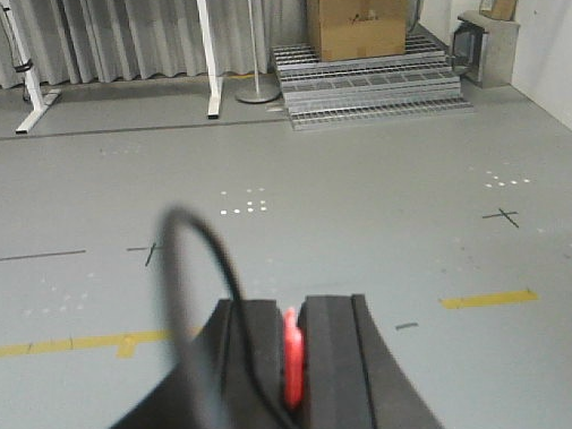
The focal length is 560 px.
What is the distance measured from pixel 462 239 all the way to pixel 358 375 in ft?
6.223

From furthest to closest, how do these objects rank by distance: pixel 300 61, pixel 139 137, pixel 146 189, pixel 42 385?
1. pixel 300 61
2. pixel 139 137
3. pixel 146 189
4. pixel 42 385

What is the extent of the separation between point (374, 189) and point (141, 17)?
1.972 meters

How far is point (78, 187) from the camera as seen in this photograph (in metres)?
2.393

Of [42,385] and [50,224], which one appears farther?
[50,224]

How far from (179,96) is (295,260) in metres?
1.816

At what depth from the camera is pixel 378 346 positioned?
0.106 metres

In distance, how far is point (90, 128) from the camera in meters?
2.967

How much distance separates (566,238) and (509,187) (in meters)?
0.365

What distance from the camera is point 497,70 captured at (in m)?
3.122

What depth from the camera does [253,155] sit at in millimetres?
2561

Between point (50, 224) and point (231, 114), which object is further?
point (231, 114)

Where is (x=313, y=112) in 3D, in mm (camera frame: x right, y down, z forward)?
(144, -536, 2913)

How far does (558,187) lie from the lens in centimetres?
215.9

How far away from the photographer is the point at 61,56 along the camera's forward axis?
3.444 meters

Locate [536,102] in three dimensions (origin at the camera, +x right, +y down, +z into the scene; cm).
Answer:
(130.8, -58.7, 291.0)

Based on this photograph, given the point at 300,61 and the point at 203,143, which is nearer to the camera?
the point at 203,143

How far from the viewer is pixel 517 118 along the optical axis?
2751 mm

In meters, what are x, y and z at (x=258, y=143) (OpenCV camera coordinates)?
(-0.130, -0.345, 2.683)

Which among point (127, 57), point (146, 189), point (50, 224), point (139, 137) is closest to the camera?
point (50, 224)

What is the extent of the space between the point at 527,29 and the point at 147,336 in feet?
8.242

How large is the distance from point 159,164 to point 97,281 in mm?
844

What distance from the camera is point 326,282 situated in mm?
1753
